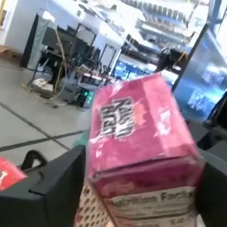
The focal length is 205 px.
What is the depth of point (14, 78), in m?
4.705
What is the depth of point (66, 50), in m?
4.245
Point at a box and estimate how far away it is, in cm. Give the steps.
Pixel: (140, 139)
Edge pixels: (87, 150), (197, 150)
Span in pixels = 197 − 87 = 110 px
Real span ≈ 4.5 cm
Depth = focal length × real span / span in pixels = 205 × 4.5 / 110 = 8.4 cm
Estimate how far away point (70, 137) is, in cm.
309.5
